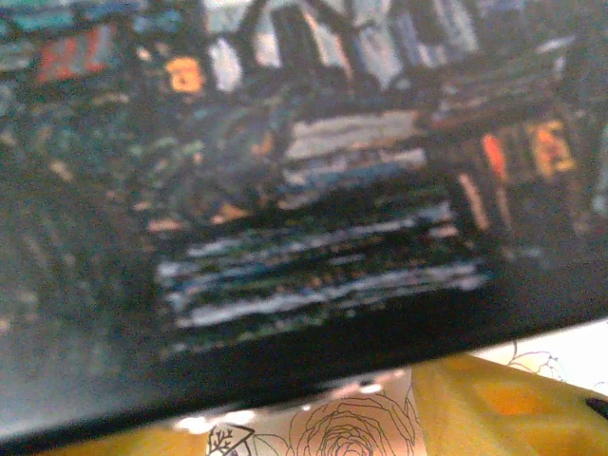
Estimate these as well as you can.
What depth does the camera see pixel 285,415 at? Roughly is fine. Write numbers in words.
four inches

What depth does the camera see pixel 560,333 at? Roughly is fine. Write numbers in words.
four inches

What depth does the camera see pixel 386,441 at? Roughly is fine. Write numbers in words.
four inches

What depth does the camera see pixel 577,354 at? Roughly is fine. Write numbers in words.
four inches

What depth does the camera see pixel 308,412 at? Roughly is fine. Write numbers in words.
four inches

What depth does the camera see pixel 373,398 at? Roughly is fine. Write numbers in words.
four inches

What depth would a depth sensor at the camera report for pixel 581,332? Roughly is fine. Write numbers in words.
four inches

